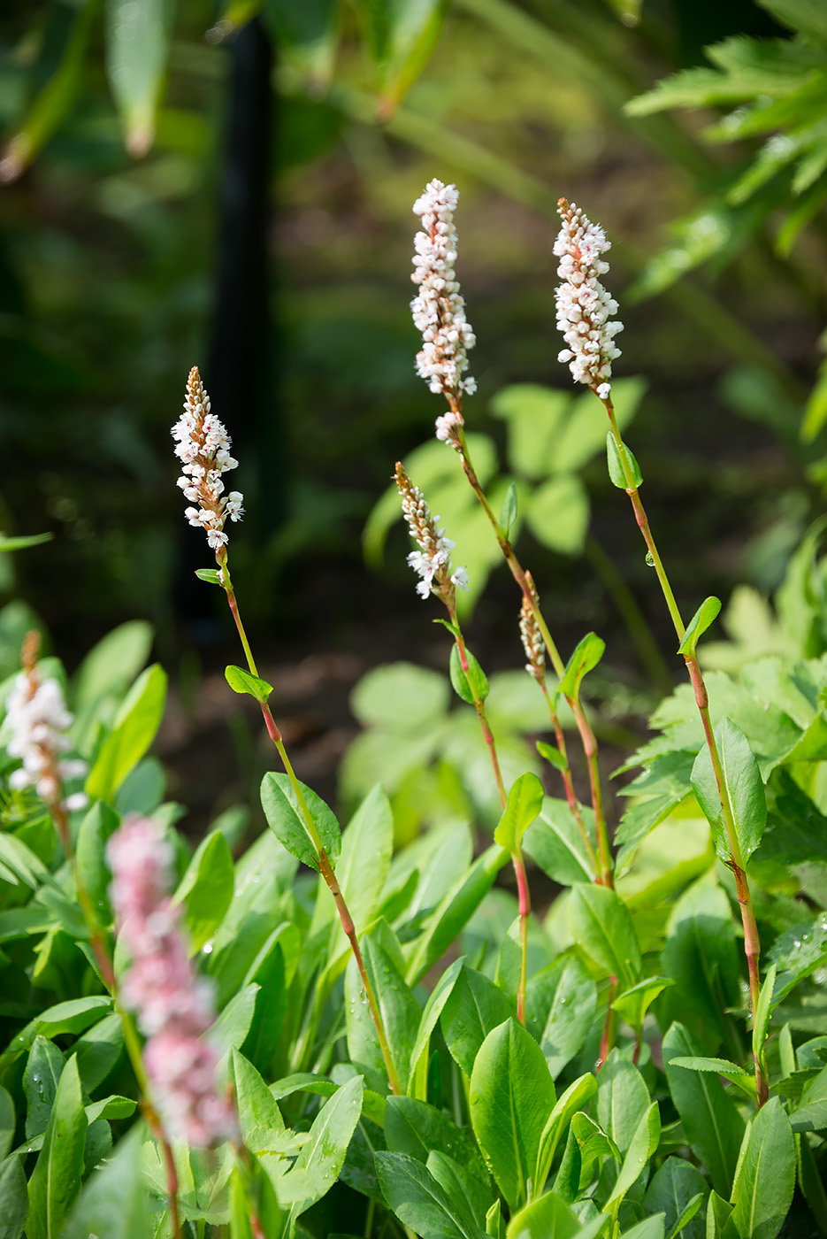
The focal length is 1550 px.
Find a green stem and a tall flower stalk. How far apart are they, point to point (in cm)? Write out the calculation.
Green stem: at (711, 745), depth ≈ 35.3 cm
Tall flower stalk: at (592, 372), depth ≈ 34.2 cm
Gap across the image ≈ 8.8 cm
Depth gap = 35.3 − 34.2 = 1.1 cm
Straight-line distance = √(gap across the image² + depth gap²) = √(8.8² + 1.1²) = 8.9 cm
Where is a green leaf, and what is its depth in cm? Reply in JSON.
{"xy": [511, 1108], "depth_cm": 36.5}
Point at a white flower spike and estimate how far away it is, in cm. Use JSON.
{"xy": [440, 305], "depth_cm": 35.1}
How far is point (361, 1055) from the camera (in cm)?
39.9
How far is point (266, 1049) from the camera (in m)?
0.41
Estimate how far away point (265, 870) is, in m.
0.47
